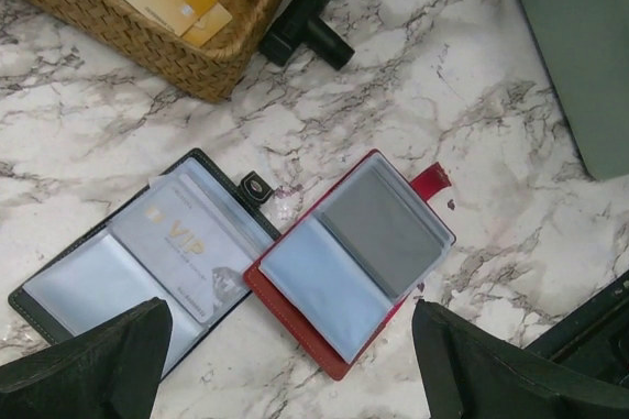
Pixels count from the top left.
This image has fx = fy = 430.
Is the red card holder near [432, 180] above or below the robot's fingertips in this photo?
above

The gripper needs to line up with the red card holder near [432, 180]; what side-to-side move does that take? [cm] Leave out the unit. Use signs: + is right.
+10.5

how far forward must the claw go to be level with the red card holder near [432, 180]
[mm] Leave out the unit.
188

